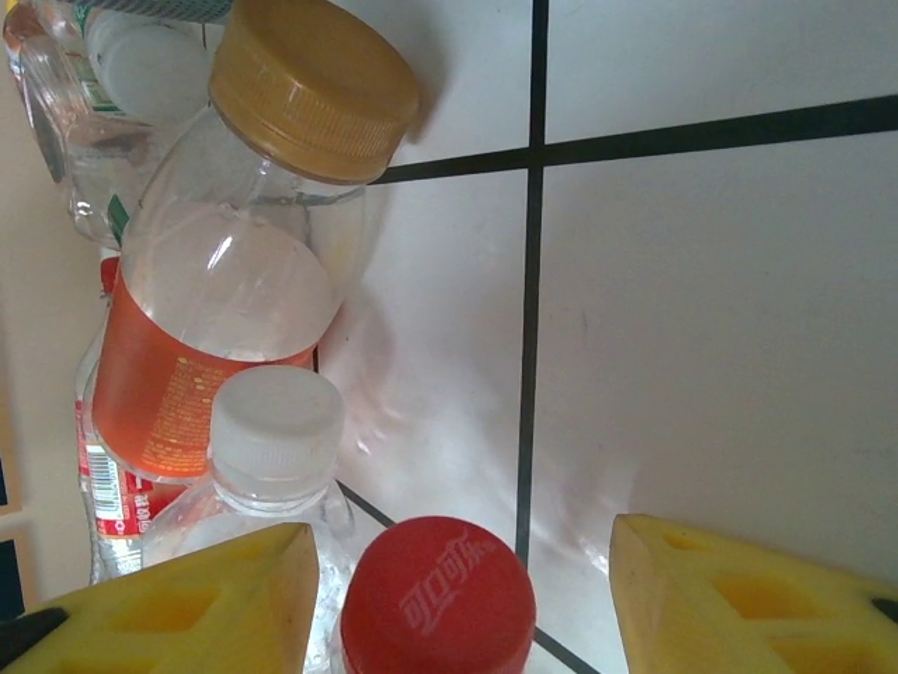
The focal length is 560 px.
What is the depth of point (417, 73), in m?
0.129
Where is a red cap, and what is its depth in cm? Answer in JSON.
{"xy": [441, 603], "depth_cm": 7.4}
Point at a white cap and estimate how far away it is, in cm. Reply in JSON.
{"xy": [275, 431], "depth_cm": 12.6}
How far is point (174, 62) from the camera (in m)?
0.207
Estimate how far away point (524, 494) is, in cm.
11.9
